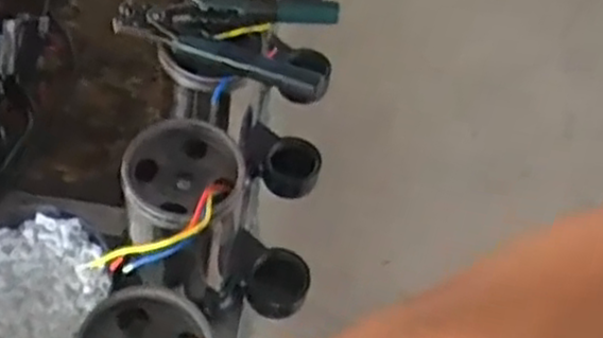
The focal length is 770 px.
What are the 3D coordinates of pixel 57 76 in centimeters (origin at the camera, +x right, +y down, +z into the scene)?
(-26.6, -10.1, 81.1)

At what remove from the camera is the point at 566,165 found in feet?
6.208

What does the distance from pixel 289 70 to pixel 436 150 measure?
3.977 ft

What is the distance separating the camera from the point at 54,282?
25.86 inches

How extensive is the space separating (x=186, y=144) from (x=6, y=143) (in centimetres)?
21.6

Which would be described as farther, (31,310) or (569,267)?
(31,310)

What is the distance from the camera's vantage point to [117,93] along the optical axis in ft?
2.672

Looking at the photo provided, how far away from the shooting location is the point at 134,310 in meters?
0.513

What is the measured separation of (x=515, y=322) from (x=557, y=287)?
0.108 ft

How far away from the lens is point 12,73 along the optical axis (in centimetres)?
77.1

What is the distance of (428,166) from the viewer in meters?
1.780

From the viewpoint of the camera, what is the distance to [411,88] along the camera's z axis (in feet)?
5.473

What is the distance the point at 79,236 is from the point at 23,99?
0.659ft

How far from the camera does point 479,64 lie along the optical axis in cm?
177.3

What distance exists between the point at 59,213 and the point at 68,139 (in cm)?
12.4

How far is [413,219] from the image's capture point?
72.22 inches

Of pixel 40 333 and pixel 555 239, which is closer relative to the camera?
pixel 555 239

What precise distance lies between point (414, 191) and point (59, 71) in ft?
3.684

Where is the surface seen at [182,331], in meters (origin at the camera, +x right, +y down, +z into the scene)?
(-0.081, 0.107, 0.515)

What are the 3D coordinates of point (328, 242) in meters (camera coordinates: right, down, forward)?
(0.054, 0.161, 1.762)
